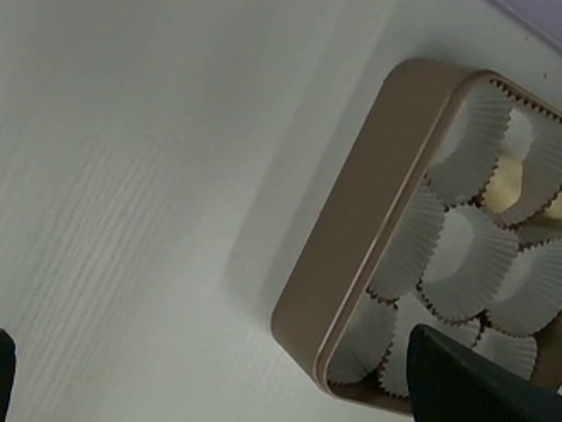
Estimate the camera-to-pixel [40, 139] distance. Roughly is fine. Around 302 mm.
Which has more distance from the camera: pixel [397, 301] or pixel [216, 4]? Pixel [397, 301], I'd say.
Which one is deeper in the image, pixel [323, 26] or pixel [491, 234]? That would be pixel [491, 234].
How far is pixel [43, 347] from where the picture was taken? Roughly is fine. I'd estimate 333 mm.
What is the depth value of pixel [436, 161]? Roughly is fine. Looks like 388 mm.
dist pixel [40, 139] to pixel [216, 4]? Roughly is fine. Looks like 104 mm.
